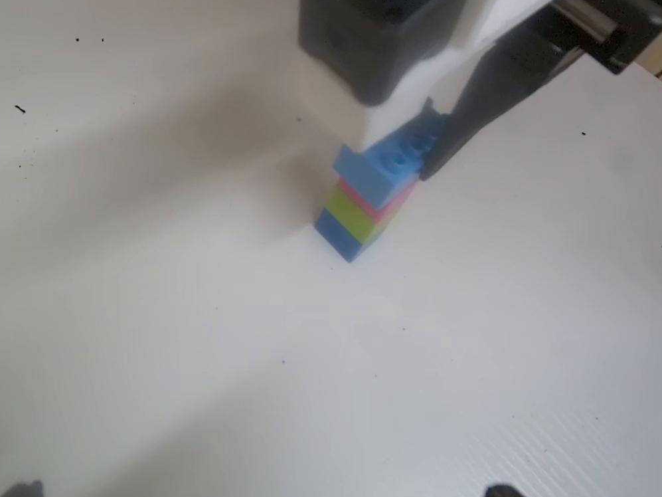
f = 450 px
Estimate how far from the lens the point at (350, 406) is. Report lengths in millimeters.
228 mm.
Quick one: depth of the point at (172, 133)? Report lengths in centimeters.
28.0 cm.
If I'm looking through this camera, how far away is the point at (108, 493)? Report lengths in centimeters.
16.8 cm.
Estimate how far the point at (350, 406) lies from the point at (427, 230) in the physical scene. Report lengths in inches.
5.2 in.
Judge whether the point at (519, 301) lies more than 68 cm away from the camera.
No.
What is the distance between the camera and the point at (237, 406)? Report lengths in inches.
8.1 in.
